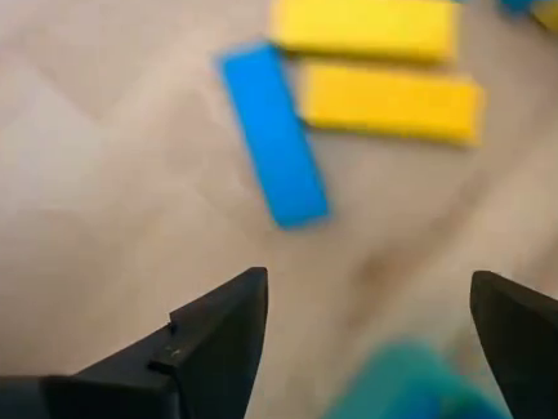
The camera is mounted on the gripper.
**If I'm looking through this camera, how far away is point <290, 410> (cm)?**
20.2 cm.

**What's the depth to point <44, 306> (cm)?**
20.7 cm.

**Looking at this photo, what's the depth of point <47, 317> (cm)?**
20.7 cm.

